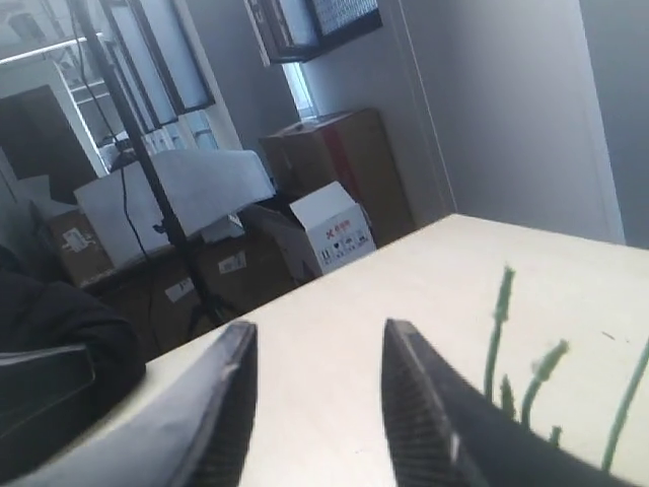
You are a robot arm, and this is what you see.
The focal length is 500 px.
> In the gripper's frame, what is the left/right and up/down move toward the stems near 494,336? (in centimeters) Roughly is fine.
right: 18 and down: 22
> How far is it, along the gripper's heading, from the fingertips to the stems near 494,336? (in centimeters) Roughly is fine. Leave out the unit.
34
